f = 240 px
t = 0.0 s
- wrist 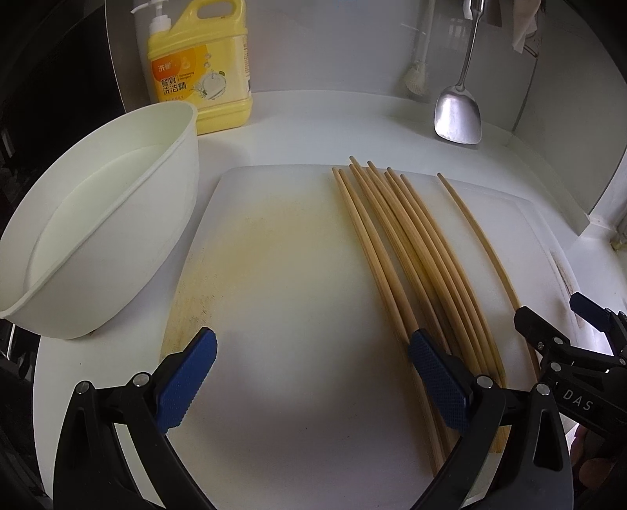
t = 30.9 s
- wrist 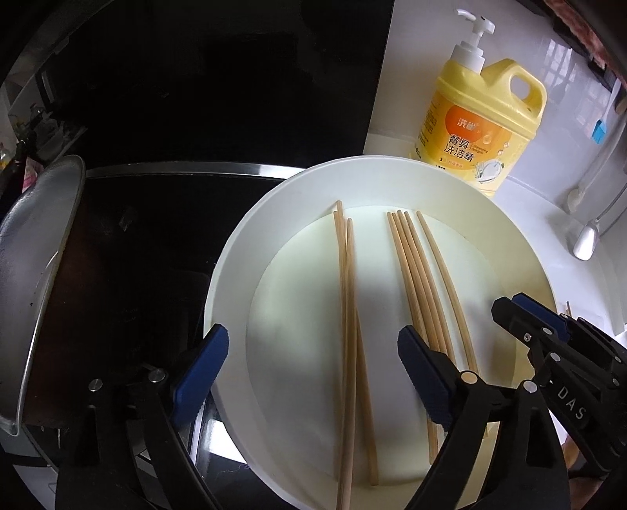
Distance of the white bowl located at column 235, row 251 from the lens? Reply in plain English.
It's roughly 0.145 meters from the lens.
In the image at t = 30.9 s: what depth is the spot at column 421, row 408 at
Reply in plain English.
I'd estimate 0.147 meters.
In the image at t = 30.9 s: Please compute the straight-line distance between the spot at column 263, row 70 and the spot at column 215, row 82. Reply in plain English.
Roughly 0.056 meters.
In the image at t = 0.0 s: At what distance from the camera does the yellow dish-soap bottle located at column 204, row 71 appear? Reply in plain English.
Roughly 0.211 meters.
